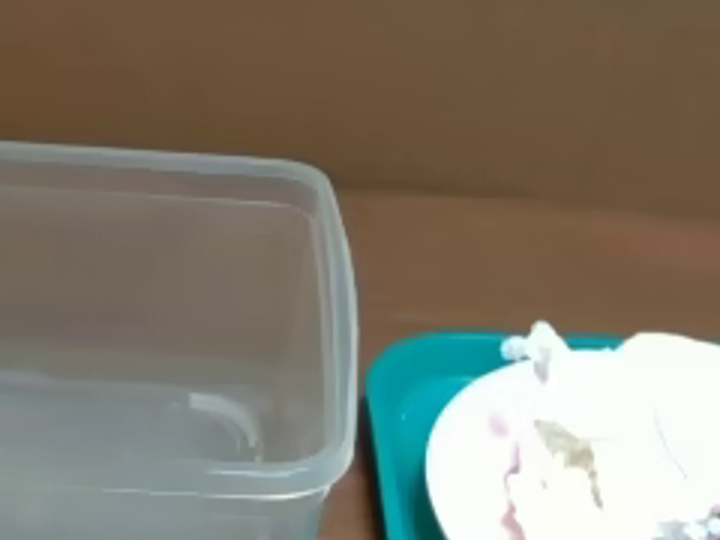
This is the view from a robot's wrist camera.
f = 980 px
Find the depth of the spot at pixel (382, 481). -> around 36.1cm
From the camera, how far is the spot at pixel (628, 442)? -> around 39.0cm
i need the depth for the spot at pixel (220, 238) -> around 36.6cm
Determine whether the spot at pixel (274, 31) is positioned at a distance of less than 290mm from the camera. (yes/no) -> no
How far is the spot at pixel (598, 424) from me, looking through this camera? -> around 38.3cm
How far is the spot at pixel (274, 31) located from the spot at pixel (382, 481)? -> around 30.6cm
